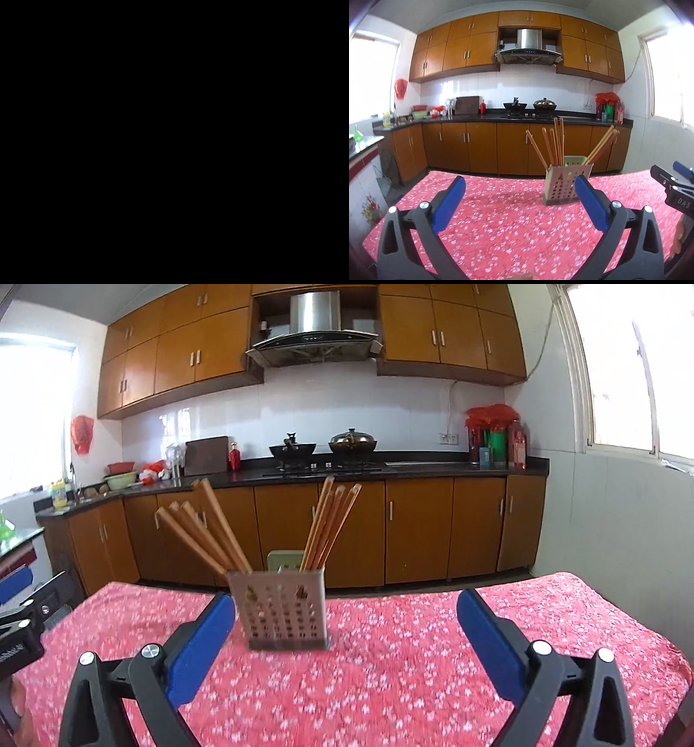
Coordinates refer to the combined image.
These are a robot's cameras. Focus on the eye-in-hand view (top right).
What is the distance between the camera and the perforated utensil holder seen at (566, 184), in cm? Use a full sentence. The perforated utensil holder seen at (566, 184) sits 36.1cm from the camera.
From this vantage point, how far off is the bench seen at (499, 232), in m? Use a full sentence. The distance between the lens and the bench seen at (499, 232) is 0.267m.
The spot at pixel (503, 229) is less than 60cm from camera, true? Yes.
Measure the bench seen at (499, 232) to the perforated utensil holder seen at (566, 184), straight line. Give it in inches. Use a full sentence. Going straight from the bench seen at (499, 232) to the perforated utensil holder seen at (566, 184) covers 9.1in.
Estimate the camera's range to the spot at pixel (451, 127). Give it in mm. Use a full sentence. The z-distance from the camera to the spot at pixel (451, 127) is 1524mm.
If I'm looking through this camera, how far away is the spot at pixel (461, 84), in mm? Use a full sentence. In this image, the depth of the spot at pixel (461, 84) is roughly 1938mm.
